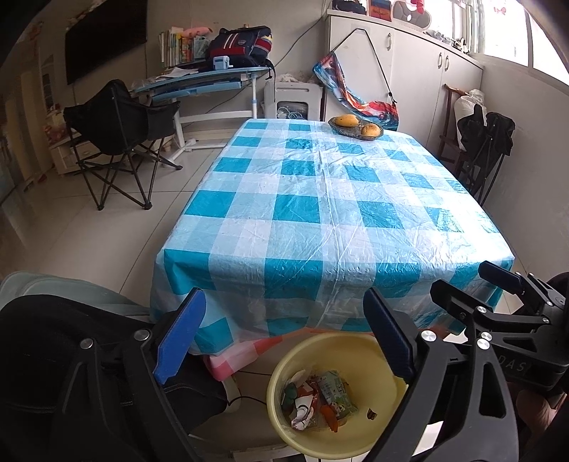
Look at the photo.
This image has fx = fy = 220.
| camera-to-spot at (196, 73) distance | 93 cm. |
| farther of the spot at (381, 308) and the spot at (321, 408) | The spot at (321, 408). |
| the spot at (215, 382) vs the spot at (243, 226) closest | The spot at (243, 226). |
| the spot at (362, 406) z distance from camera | 33 cm. |
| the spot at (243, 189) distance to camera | 29 cm. |
